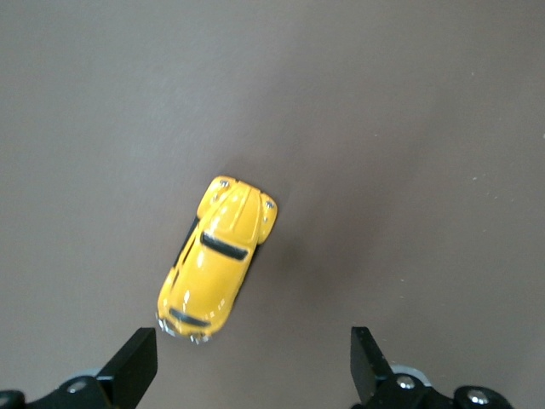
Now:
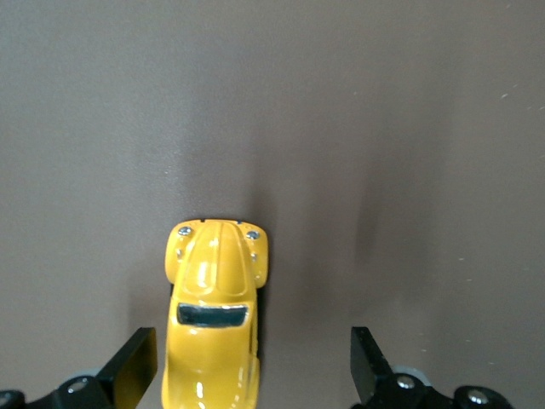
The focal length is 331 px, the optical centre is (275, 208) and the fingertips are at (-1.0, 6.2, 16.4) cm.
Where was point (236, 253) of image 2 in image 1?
[254, 212]
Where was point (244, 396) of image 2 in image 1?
[218, 316]
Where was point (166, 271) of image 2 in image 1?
[198, 208]
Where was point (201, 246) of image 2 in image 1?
[232, 199]
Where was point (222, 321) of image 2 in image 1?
[229, 254]
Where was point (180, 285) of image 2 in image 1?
[207, 219]
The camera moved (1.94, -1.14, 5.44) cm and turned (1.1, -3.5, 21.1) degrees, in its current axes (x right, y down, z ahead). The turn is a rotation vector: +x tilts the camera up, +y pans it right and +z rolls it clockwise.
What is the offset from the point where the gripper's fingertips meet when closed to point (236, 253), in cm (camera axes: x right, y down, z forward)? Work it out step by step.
Same point in image 1: (254, 212)
Lens distortion: small
Without the rotation = (254, 212) rotated by (-1.1, 3.5, -21.1) degrees = (278, 222)
Parallax in x = 278 - 236 = 42 px
Pixels from centre = 278 - 275 = 3 px
Depth = (focal length × move right - pixels from centre × move ahead) / parallax = (331 × 1.94 - 3 × 5.44) / 42 = (642.14 - 16.32) / 42 = 625.82 / 42 = 14.9 cm
Right of the camera = (x - centre x) × depth / focal length = (236 - 275) × 14.9 / 331 = -1.8 cm
Down from the camera = (y - centre y) × depth / focal length = (253 - 208) × 14.9 / 331 = 2.0 cm
From the fingertips = (right, down, depth) - fingertips = (-1.8, 2.0, 14.9) - (-1.0, 6.2, 16.4) = (-0.8, -4.2, -1.5) cm
Would closing now pinch that exact spot? no
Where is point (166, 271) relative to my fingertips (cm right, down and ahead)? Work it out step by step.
Same point in image 1: (198, 208)
Lens distortion: small
Without the rotation = (198, 208) rotated by (-1.1, 3.5, -21.1) degrees = (225, 238)
Parallax in x = 225 - 166 = 59 px
Pixels from centre = 225 - 275 = -50 px
Depth = (focal length × move right - pixels from centre × move ahead) / parallax = (331 × 1.94 - (-50) × 5.44) / 59 = (642.14 - (-272)) / 59 = 914.14 / 59 = 15.5 cm
Right of the camera = (x - centre x) × depth / focal length = (166 - 275) × 15.5 / 331 = -5.1 cm
Down from the camera = (y - centre y) × depth / focal length = (271 - 208) × 15.5 / 331 = 3.0 cm
From the fingertips = (right, down, depth) - fingertips = (-5.1, 3.0, 15.5) - (-1.0, 6.2, 16.4) = (-4.1, -3.2, -0.9) cm
Would closing now pinch that exact spot? no
